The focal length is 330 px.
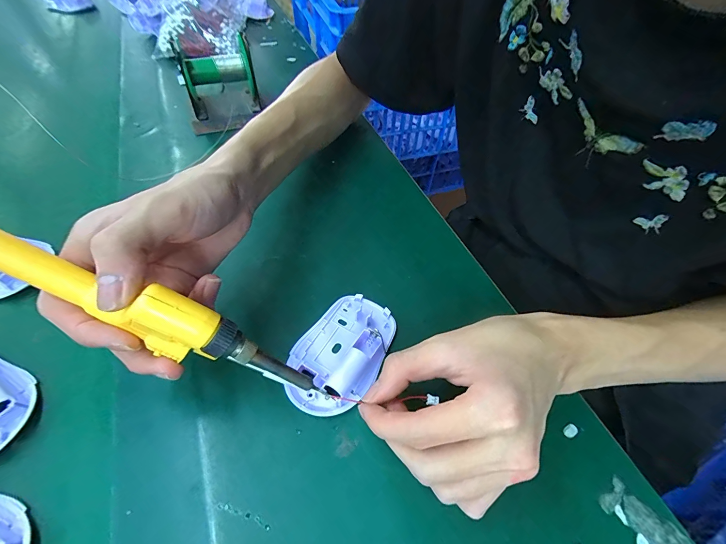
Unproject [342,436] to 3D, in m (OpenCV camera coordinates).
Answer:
(-0.013, 0.108, 0.213)

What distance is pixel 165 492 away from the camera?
189mm

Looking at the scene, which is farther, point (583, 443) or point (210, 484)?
point (583, 443)

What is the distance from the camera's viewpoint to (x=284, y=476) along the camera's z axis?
19.9cm

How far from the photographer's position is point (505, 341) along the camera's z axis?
0.625 ft

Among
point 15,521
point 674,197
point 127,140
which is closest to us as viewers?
point 15,521

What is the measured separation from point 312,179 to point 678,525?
1.290 feet

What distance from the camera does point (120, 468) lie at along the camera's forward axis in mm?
192

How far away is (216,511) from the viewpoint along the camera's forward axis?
0.608ft

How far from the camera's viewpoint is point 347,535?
0.18 meters

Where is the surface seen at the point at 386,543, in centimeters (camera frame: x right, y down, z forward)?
(1.3, 15.2, 18.2)

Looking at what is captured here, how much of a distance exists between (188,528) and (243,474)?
35mm

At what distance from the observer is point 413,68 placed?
0.32 m

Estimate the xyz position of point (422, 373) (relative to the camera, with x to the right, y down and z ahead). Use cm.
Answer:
(3.6, 6.2, 19.9)

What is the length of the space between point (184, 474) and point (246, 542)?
0.175 ft

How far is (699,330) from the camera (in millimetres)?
218

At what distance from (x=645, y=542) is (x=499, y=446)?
0.12 m

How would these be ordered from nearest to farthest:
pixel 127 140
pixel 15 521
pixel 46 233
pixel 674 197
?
pixel 15 521
pixel 674 197
pixel 127 140
pixel 46 233

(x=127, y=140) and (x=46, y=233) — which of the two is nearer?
(x=127, y=140)

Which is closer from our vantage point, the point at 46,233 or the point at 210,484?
the point at 210,484

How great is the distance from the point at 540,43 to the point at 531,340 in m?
0.22

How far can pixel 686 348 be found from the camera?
21.5cm

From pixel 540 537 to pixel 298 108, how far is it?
35.6cm
